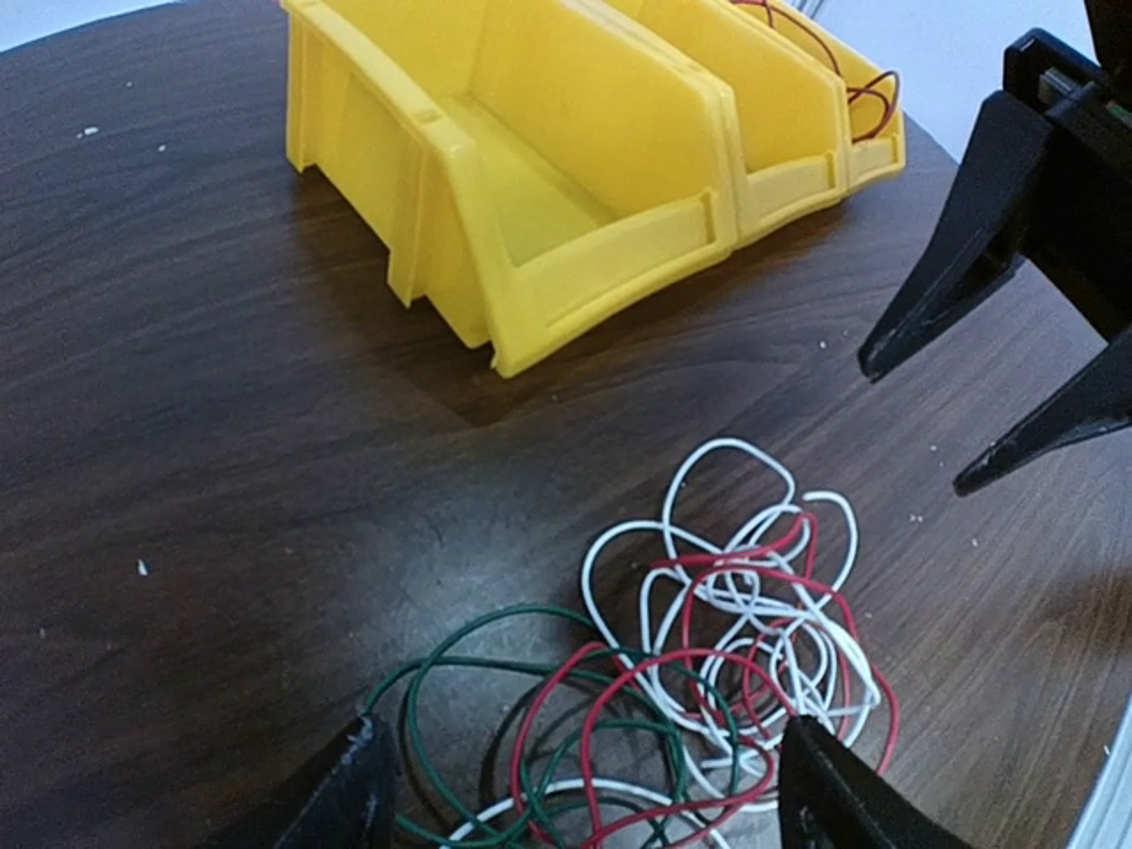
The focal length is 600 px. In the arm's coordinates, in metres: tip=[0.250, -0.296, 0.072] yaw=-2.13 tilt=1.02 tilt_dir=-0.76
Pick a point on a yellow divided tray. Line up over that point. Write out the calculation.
Yellow divided tray: pixel (549, 158)
Where the gripper would land: (518, 759)
Gap right in the picture ~ -0.005 m (as if seen from straight overhead; perspective puts the point's pixel right of the landing spot)
Gap up in the picture ~ 0.243 m
Picture right, in the arm's axes = (cos(yaw), sin(yaw)) = (cos(-2.13), sin(-2.13)) = (-0.531, -0.848)
Picture up, in the arm's axes = (-sin(yaw), cos(yaw)) = (0.848, -0.531)
Move = gap right * picture right + gap up * picture up = -0.005 * (-0.531, -0.848) + 0.243 * (0.848, -0.531) = (0.209, -0.125) m
New position = tip + move = (0.250, -0.296) + (0.209, -0.125) = (0.459, -0.421) m
Length of the move = sqrt(0.209**2 + (-0.125)**2) = 0.244 m
Already lined up (within 0.02 m)? 0.244 >= 0.02, so no
